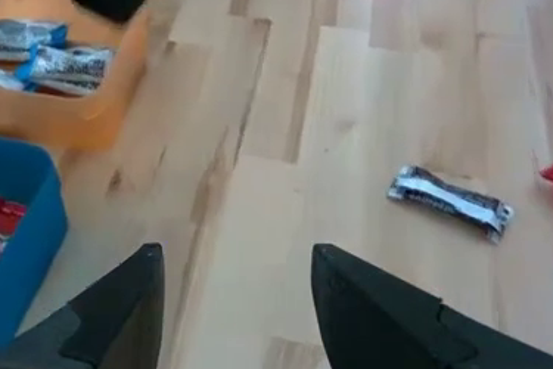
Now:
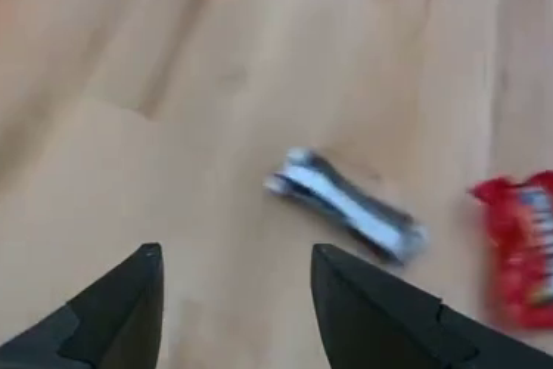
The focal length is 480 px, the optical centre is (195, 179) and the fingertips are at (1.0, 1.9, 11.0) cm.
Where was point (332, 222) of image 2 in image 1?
[442, 211]
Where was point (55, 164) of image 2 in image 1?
[237, 204]
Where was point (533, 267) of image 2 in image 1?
out of view
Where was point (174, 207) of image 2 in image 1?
[325, 219]
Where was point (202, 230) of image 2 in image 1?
[349, 231]
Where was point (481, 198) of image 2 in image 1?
[551, 179]
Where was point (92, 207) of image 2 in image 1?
[268, 228]
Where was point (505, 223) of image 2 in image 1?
out of view
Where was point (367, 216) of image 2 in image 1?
[468, 204]
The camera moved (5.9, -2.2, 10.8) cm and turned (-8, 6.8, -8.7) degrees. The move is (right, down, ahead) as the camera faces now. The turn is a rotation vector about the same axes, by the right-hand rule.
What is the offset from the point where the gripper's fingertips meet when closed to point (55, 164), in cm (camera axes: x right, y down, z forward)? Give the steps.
Same point in image 1: (237, 204)
Lens distortion: small
Corrected for the turn = (237, 204) rotated by (8, -6.8, 8.7) degrees = (181, 139)
Parallax in x = 181 - 55 = 126 px
Pixels from centre = 181 - 195 = -14 px
Depth = (focal length * move right - pixels from centre * move ahead) / parallax = (480 * 5.9 - (-14) * 10.8) / 126 = (2832 - (-151.2)) / 126 = 2983.2 / 126 = 23.7 cm
Right of the camera = (x - centre x) * depth / focal length = (55 - 195) * 23.7 / 480 = -6.9 cm
Down from the camera = (y - centre y) * depth / focal length = (164 - 179) * 23.7 / 480 = -0.7 cm
From the fingertips = (right, down, depth) - fingertips = (-6.9, -0.7, 23.7) - (1.0, 1.9, 11.0) = (-7.9, -2.6, 12.7) cm
Is that point where the fingertips would close? no
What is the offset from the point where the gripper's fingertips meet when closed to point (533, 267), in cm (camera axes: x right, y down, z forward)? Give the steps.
Same point in image 1: out of view, so can't triangulate
Depth by eye ≈ 22.1 cm
Right of the camera ≈ 15.8 cm
Down from the camera ≈ 4.1 cm
From the fingertips = (right, down, depth) - fingertips = (15.8, 4.1, 22.1) - (1.0, 1.9, 11.0) = (14.8, 2.2, 11.1) cm
Is that point where the fingertips would close? no
